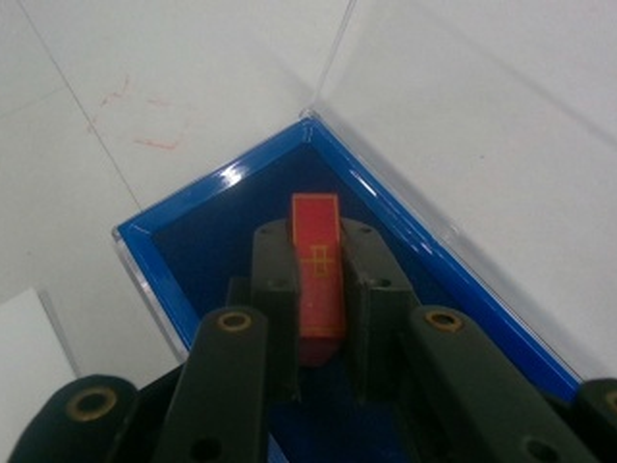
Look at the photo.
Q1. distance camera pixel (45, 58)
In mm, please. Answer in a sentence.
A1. I'd say 195 millimetres.

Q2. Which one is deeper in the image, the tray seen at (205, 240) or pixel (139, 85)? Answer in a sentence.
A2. Pixel (139, 85), it's more distant.

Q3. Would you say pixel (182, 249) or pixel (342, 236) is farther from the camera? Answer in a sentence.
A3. Pixel (182, 249) is further.

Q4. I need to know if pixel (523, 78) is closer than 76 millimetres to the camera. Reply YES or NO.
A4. NO

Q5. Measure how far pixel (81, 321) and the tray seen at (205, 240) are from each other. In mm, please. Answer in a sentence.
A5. I get 52 millimetres.

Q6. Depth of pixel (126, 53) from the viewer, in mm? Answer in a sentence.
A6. It's 197 millimetres away.

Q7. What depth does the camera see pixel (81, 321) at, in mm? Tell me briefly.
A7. Looks like 137 millimetres.

